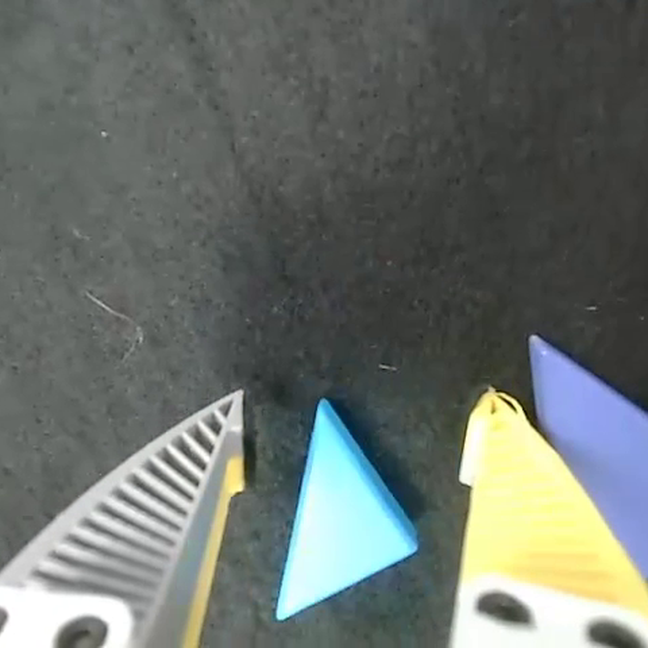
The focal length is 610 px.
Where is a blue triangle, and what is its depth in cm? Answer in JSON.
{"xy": [354, 532], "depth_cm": 12.1}
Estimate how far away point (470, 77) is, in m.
0.11
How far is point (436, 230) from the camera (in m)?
0.11
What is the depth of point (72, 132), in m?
0.12
